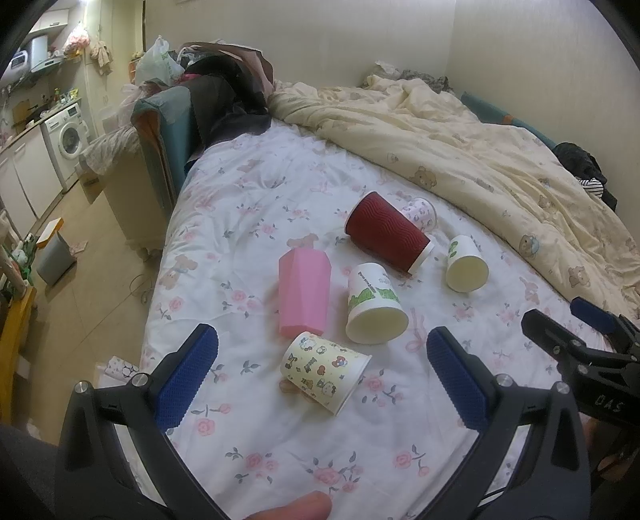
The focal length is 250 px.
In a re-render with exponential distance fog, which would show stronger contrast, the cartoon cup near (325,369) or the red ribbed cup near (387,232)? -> the cartoon cup
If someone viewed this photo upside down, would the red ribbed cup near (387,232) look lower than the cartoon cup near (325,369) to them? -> yes
